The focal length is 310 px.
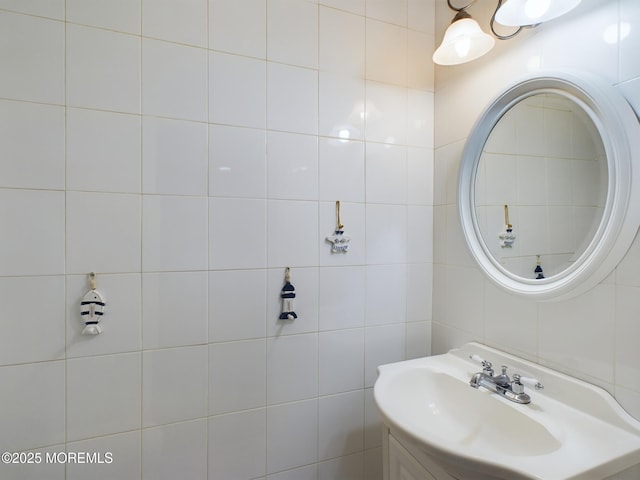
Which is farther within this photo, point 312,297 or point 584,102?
point 312,297

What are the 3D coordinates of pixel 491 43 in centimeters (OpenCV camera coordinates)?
(58, -67, 107)

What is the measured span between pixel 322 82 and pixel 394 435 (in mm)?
1328

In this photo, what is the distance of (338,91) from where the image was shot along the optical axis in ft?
4.22

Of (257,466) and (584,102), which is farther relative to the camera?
(257,466)

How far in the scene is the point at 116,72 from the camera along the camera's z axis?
102cm

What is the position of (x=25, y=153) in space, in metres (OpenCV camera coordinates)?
(-0.88, -0.26, 0.94)

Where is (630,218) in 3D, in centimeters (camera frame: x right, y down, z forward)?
(78, -5, 79)

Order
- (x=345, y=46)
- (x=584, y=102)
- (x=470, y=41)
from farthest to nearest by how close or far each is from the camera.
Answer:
(x=345, y=46), (x=470, y=41), (x=584, y=102)

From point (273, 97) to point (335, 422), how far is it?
1.32m

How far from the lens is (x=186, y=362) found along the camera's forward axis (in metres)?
1.09

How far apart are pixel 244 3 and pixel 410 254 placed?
1.19 m

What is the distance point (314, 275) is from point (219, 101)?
735 millimetres

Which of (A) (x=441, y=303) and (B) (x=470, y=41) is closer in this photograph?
(B) (x=470, y=41)

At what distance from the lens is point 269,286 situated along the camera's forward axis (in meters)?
1.20

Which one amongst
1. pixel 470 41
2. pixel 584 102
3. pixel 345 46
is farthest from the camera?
pixel 345 46

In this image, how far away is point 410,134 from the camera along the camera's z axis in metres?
1.42

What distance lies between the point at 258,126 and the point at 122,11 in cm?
54

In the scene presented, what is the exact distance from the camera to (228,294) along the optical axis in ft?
3.75

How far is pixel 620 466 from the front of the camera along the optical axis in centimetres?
71

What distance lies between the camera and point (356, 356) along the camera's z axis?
4.36ft

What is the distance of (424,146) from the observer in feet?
4.77

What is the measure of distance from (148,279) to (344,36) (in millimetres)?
1203
